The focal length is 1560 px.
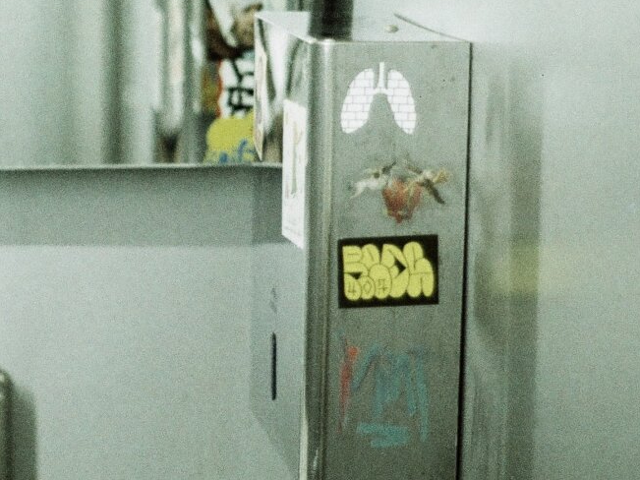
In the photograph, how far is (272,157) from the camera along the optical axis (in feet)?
3.58

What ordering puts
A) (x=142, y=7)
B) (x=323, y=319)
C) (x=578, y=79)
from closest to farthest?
(x=578, y=79) → (x=323, y=319) → (x=142, y=7)

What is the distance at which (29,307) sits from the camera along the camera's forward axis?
4.02 ft

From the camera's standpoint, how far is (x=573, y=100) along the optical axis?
33.9 inches

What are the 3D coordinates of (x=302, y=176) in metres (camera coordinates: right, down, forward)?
(-0.01, -0.04, 1.01)

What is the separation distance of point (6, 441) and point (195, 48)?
1.12 feet

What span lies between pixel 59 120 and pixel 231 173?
15cm

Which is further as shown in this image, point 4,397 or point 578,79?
point 4,397

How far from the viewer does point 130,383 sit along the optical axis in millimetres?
1254

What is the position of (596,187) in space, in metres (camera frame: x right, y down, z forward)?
(0.14, -0.03, 0.85)

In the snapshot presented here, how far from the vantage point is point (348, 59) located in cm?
96

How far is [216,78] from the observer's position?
1.21 m

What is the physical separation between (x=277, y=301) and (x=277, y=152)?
0.38 ft

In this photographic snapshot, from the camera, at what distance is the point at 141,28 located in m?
1.19

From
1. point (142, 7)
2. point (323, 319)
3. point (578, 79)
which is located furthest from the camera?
point (142, 7)

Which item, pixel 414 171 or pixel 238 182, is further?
pixel 238 182

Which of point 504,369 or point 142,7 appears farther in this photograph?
point 142,7

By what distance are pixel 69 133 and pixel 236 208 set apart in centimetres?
15

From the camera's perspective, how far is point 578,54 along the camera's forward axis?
0.85m

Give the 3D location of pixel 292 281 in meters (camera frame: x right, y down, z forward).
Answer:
(-0.02, 0.03, 1.07)

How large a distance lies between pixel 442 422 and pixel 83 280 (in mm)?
348

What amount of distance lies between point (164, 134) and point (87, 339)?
0.58 feet

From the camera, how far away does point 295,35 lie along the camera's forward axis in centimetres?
102
